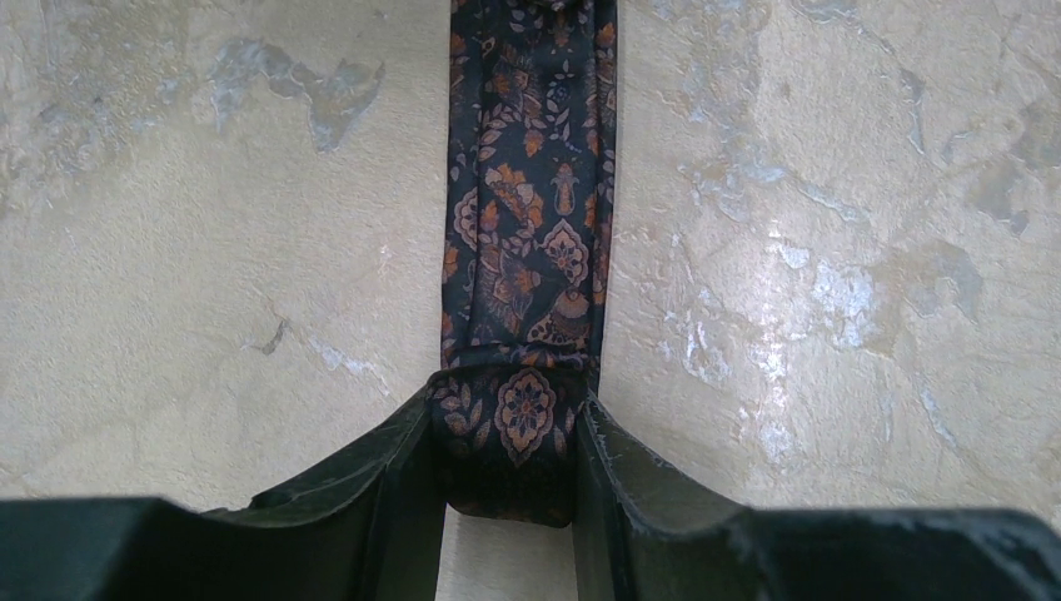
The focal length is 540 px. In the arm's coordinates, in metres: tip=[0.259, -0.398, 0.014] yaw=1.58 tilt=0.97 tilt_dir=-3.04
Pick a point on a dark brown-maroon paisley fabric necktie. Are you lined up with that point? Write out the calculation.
Dark brown-maroon paisley fabric necktie: at (532, 46)
Going straight down, the gripper lands at: (510, 391)
Error right in the picture: about 0.005 m
Error up in the picture: about 0.104 m
Picture right, in the arm's axes = (cos(yaw), sin(yaw)) = (cos(1.58), sin(1.58)) = (-0.009, 1.000)
Picture up, in the arm's axes = (-sin(yaw), cos(yaw)) = (-1.000, -0.009)
Move = error right * picture right + error up * picture up = 0.005 * (-0.009, 1.000) + 0.104 * (-1.000, -0.009) = (-0.104, 0.004) m
Goal = tip + move = (0.259, -0.398) + (-0.104, 0.004) = (0.155, -0.394) m
Length of the move = sqrt((-0.104)^2 + 0.004^2) = 0.104 m
Lined up (within 0.02 m)? 0.104 >= 0.02, so no
